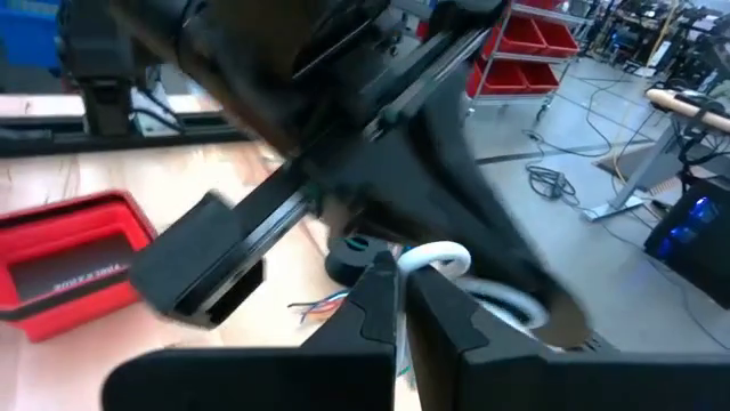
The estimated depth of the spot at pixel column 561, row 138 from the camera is one hundred twenty-seven inches.
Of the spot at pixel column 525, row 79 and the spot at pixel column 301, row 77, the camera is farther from the spot at pixel column 525, row 79.
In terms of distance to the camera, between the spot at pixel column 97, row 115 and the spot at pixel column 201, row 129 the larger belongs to the spot at pixel column 201, row 129.
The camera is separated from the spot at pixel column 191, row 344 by twelve inches.
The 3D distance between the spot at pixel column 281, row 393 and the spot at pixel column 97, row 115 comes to twenty-two inches.
